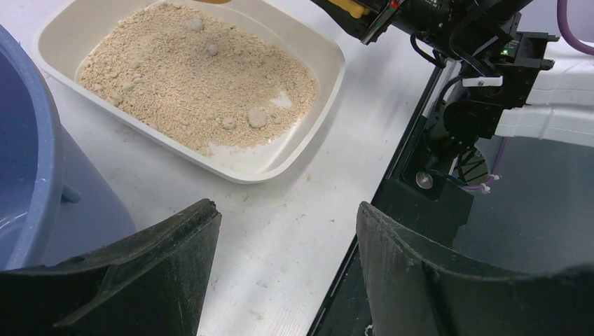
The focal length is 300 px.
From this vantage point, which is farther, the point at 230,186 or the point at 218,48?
the point at 218,48

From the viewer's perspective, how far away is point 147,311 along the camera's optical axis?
8.1 centimetres

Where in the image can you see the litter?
[277, 158]

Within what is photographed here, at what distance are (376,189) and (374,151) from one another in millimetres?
65

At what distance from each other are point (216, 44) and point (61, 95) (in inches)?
9.09

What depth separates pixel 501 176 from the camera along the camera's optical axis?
20.83 inches

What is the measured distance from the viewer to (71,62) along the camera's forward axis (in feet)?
1.345

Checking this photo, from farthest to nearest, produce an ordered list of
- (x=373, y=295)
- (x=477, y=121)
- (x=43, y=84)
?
(x=477, y=121) > (x=43, y=84) > (x=373, y=295)

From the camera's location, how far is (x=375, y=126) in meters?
0.512

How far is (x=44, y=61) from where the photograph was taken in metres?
0.346

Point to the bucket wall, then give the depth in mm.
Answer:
(28, 162), 291 mm

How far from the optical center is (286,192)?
433 millimetres

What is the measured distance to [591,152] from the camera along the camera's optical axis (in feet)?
1.986

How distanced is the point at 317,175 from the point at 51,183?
35.7cm

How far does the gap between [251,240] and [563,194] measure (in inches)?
22.44

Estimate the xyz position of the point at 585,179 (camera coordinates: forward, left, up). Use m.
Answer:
(0.573, -0.556, -0.015)

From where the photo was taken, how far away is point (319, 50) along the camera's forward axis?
47.5cm

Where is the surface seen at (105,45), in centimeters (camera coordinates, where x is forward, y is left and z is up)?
(44.1, 27.9, 18.7)

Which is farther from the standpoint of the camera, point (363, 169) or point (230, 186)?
point (363, 169)
